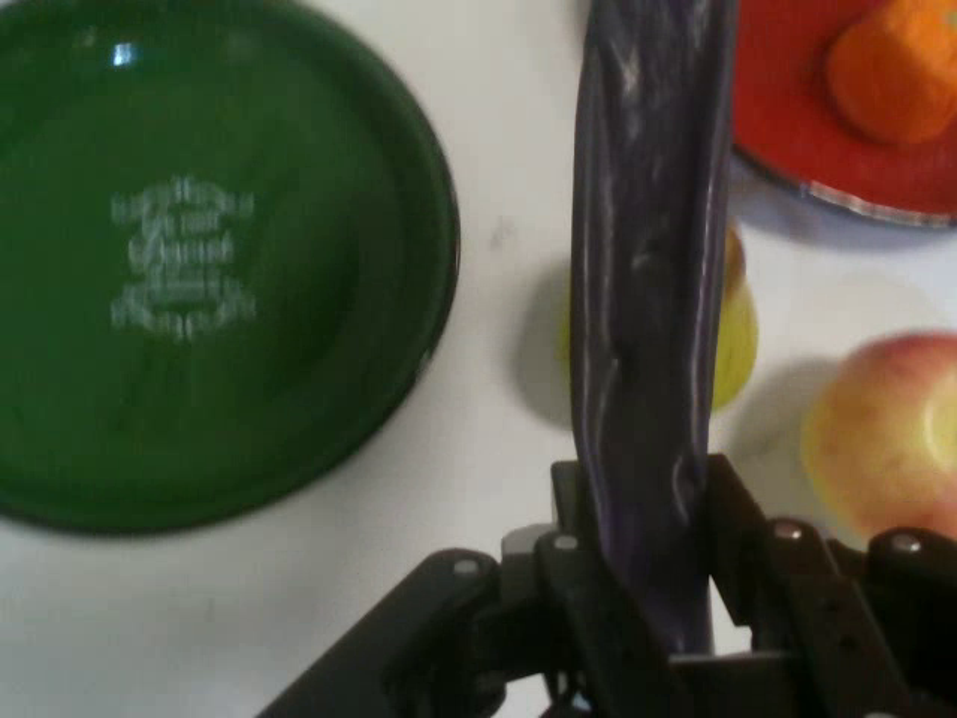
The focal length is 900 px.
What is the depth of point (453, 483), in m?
0.356
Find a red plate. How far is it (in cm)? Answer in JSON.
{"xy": [793, 133], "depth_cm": 39.1}
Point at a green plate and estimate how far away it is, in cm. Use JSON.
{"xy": [231, 220], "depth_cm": 36.7}
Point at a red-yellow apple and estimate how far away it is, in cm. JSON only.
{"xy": [878, 434], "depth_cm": 30.4}
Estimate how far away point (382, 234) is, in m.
0.370
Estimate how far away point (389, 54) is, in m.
0.394
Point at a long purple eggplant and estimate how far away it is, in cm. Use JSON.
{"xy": [652, 141], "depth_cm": 16.3}
